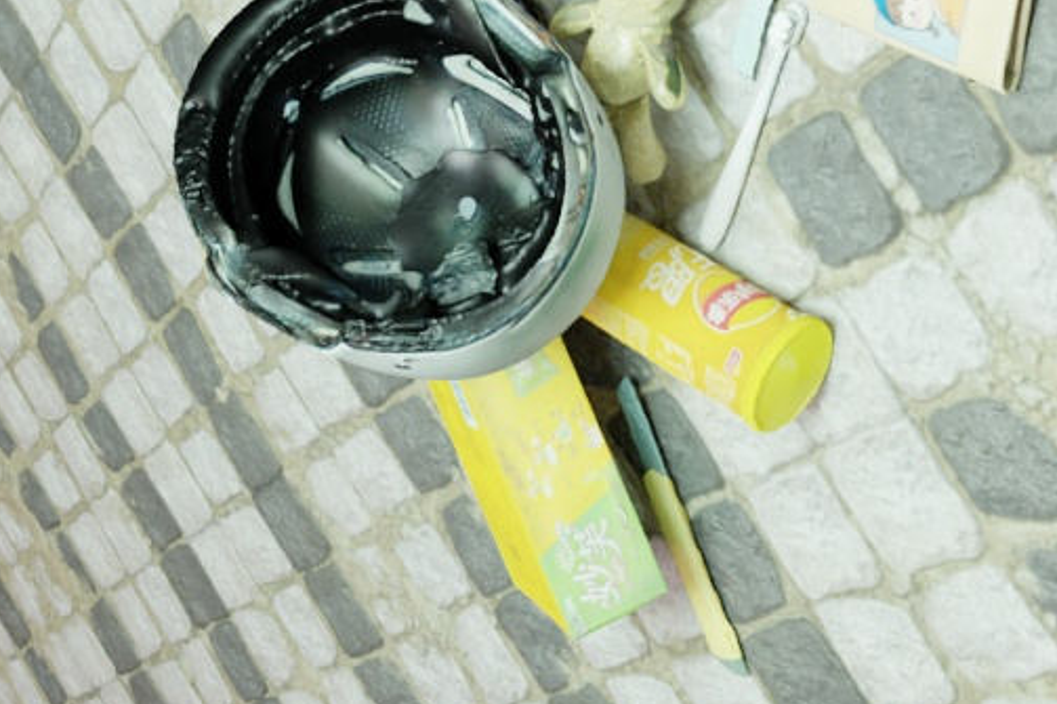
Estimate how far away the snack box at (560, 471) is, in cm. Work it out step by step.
Endpoints: (497, 371), (610, 623)
Physical size: about 17.6 cm
Size in pixels = sqrt((610 - 497)^2 + (623 - 371)^2) = 276 px
Focal length: about 1930 px
Distance from the camera = focal length * physical size / size in pixels = 1930 * 17.6 / 276 = 123.1 cm
